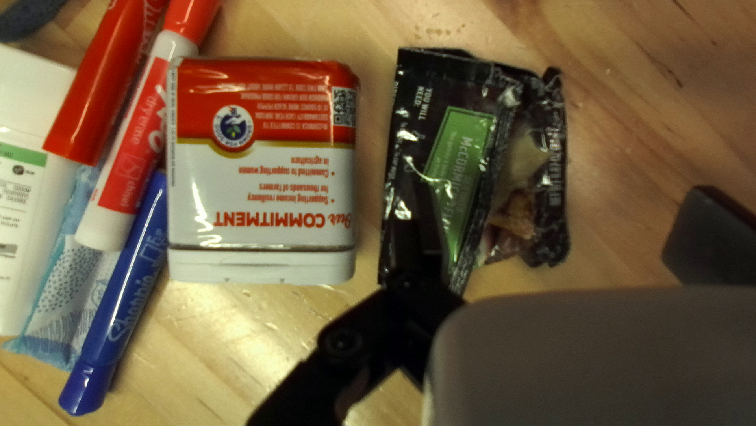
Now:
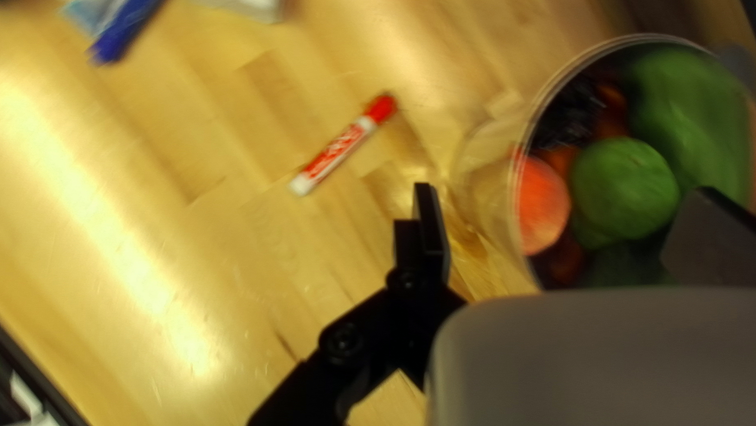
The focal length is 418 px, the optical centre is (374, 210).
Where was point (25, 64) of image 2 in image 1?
out of view
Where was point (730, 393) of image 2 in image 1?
on the gripper
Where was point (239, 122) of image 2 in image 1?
out of view
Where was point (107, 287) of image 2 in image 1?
out of view
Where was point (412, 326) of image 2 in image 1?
on the gripper
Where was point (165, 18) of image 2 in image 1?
[153, 315]
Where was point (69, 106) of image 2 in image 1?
out of view
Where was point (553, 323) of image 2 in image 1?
on the gripper
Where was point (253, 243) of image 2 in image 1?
out of view
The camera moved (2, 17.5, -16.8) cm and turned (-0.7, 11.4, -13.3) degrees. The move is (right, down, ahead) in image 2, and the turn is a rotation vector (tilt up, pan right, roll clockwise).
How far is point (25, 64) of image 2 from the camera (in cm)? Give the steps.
In image 1: out of view, so can't triangulate
Estimated depth: about 33.0 cm
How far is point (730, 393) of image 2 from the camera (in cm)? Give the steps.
In image 1: it moves with the camera, so can't triangulate
Estimated depth: about 6.1 cm
